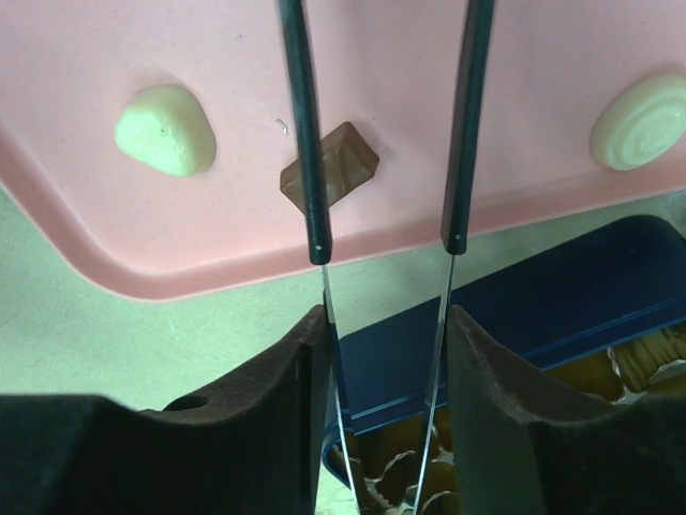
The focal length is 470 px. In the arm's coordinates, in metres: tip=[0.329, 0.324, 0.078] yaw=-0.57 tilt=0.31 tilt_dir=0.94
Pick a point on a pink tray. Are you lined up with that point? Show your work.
Pink tray: pixel (41, 63)
Where the gripper would land: (386, 224)
Error right in the picture ≈ -0.119 m
Error up in the picture ≈ 0.065 m
Picture right, in the arm's axes = (cos(yaw), sin(yaw)) = (cos(-0.57), sin(-0.57)) = (0.842, -0.540)
Picture up, in the arm's axes = (-sin(yaw), cos(yaw)) = (0.540, 0.842)
Move = error right × picture right + error up × picture up = -0.119 × (0.842, -0.540) + 0.065 × (0.540, 0.842) = (-0.065, 0.119) m
Goal = tip + move = (0.329, 0.324) + (-0.065, 0.119) = (0.264, 0.443) m
Distance to move = √((-0.065)² + 0.119²) = 0.136 m
Lined up (within 0.02 m)? 0.136 ≥ 0.02, so no
